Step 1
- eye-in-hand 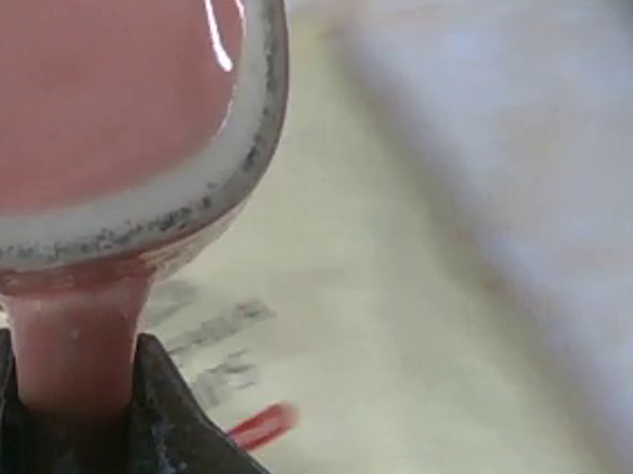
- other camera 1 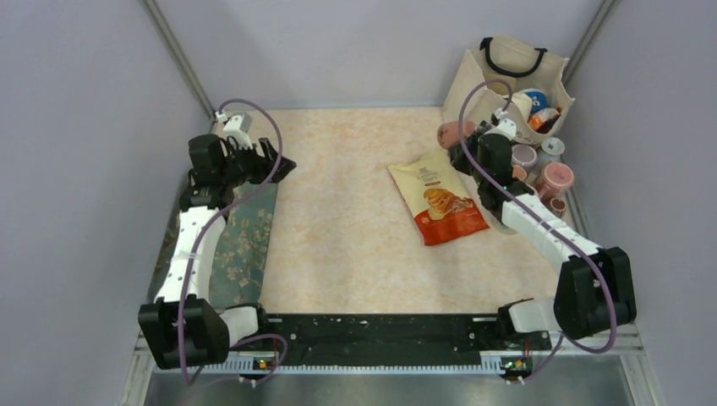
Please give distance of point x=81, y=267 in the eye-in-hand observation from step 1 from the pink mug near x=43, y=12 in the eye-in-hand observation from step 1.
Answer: Close to 1.0in.
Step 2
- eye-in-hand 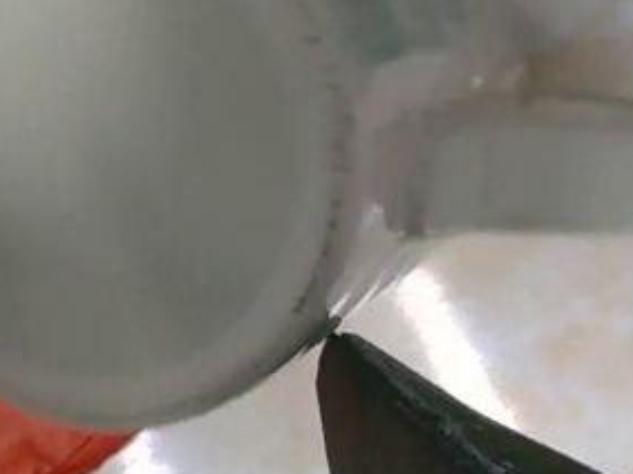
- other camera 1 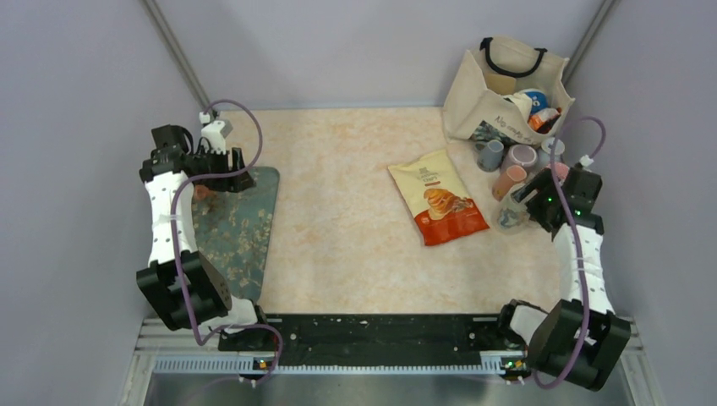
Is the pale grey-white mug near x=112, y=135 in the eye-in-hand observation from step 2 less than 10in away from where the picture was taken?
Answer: Yes.
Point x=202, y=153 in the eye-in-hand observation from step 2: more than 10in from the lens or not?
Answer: No.
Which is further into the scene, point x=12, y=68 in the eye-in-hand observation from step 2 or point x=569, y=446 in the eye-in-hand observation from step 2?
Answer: Point x=569, y=446 in the eye-in-hand observation from step 2 sits farther back.
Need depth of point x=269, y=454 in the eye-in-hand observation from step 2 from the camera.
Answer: Looks like 10.8in.
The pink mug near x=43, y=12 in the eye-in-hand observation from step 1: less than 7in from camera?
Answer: Yes.
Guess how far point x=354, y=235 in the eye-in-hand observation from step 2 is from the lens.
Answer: I'd say 4.8in.
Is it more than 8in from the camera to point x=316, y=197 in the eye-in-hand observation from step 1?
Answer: Yes.
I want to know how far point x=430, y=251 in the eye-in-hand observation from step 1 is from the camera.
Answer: Its depth is about 11.8in.
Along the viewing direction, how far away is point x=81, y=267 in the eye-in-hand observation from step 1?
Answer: Point x=81, y=267 in the eye-in-hand observation from step 1 sits about 3.7in away.
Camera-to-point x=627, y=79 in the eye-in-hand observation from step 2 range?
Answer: 9.2in.
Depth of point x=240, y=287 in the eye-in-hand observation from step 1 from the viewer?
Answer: 12.4in, roughly.
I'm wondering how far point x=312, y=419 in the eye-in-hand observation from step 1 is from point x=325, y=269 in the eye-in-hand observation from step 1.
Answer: 1.8in or so.
